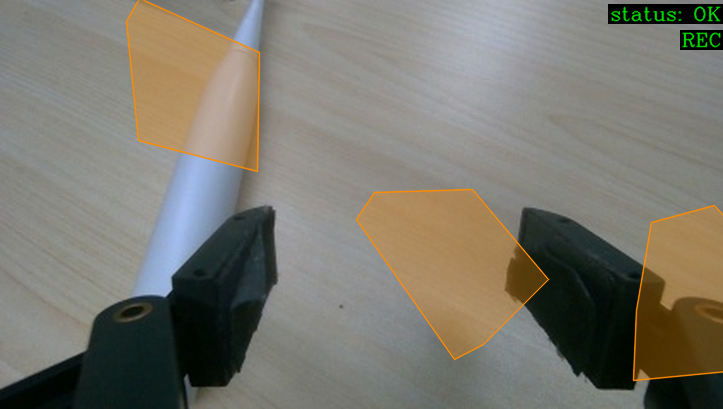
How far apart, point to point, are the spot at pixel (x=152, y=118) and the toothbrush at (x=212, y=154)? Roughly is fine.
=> 6 cm.
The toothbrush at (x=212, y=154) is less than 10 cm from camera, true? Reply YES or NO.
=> NO.
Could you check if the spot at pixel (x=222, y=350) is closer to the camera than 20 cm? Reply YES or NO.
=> YES.
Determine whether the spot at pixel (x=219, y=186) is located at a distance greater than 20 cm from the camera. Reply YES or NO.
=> NO.
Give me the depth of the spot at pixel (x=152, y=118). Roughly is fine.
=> 18 cm.
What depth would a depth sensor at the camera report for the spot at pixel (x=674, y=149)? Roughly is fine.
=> 18 cm.
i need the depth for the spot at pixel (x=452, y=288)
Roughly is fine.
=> 14 cm.
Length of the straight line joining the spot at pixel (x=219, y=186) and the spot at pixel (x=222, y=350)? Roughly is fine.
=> 9 cm.
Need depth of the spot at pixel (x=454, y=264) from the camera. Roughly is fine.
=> 15 cm.
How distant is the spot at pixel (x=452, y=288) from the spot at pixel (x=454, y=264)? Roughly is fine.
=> 1 cm.
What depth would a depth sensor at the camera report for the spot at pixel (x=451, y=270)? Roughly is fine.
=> 15 cm.
